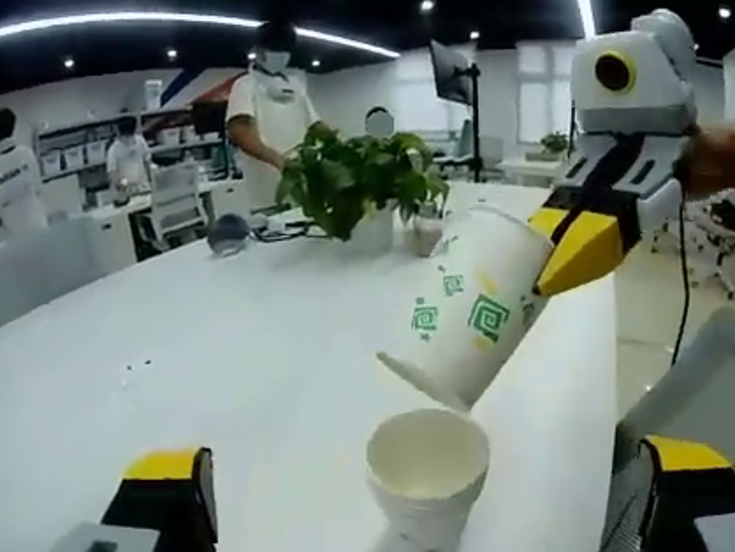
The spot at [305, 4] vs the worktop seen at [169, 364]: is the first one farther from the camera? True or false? True
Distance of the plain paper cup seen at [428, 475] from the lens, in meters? 0.205 meters
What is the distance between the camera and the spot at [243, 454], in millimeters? 336 millimeters
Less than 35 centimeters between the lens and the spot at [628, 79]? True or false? True
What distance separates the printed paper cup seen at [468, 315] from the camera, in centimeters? 15.4 centimeters
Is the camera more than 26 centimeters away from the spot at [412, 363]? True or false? False
